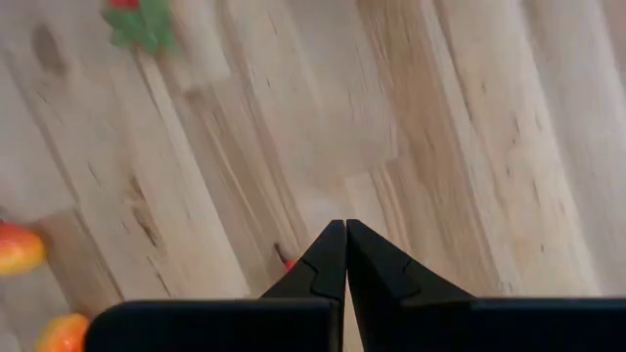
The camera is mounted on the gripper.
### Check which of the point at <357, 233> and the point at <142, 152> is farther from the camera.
Comparing how far the point at <357, 233> and the point at <142, 152> are from the camera, the farther is the point at <142, 152>.

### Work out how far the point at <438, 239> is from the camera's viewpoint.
The scene depth at the point at <438, 239> is 20.9cm.

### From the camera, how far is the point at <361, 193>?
The point at <361, 193> lies at roughly 20.8cm from the camera.

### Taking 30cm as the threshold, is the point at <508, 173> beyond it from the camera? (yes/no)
no

